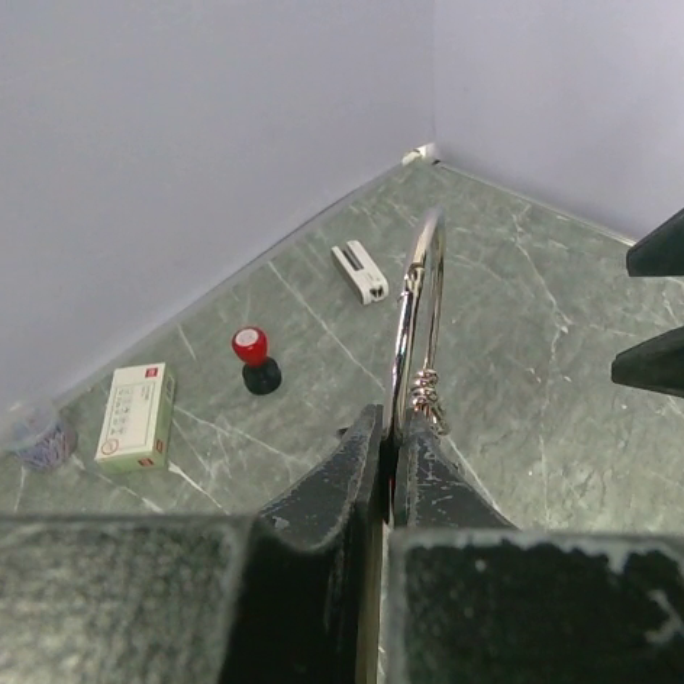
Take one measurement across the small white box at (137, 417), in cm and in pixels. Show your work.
Physical size ≈ 6.4 cm
Endpoints: (104, 414), (170, 420)
Size in the image = √((170 - 104)² + (420 - 414)²) = 66 px
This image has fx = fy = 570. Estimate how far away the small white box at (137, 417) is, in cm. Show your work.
Depth = focal length · physical size / size in the image = 570 · 6.4 / 66 = 55.3 cm
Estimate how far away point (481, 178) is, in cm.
89.8
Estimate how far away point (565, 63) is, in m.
0.74
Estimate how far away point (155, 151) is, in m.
0.61
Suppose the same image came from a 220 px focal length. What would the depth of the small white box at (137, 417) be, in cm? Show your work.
Depth = focal length · physical size / size in the image = 220 · 6.4 / 66 = 21.3 cm
